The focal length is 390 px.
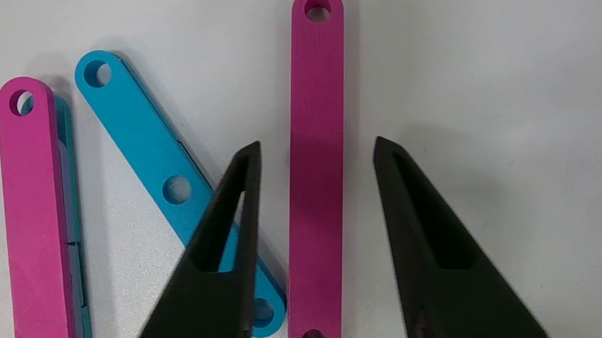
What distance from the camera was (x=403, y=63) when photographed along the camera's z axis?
0.454 feet

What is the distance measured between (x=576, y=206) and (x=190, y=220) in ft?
0.428

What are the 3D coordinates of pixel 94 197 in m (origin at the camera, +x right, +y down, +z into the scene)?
(-0.077, 0.011, 0.142)

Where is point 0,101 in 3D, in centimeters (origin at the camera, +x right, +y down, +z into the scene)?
(-10.6, -2.4, 13.3)

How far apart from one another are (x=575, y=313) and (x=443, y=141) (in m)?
0.071

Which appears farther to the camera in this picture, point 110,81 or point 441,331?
point 110,81

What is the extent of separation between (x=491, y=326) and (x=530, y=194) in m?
0.081

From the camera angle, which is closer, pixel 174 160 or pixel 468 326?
pixel 468 326

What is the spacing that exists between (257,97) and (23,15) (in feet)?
0.322

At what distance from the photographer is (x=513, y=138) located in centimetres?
13.5

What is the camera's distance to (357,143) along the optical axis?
0.452 feet

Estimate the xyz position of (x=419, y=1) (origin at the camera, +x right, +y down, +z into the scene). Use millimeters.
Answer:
(42, -59, 139)

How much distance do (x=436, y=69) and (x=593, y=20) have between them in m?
0.055

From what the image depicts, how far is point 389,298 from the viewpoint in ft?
0.441

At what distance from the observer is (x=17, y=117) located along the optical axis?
0.436 ft

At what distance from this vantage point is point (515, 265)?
0.133 meters

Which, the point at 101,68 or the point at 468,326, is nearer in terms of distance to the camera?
the point at 468,326

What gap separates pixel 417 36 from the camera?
0.139 meters

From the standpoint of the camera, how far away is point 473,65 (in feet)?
0.450

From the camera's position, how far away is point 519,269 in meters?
0.133

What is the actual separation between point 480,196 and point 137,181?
12.1cm
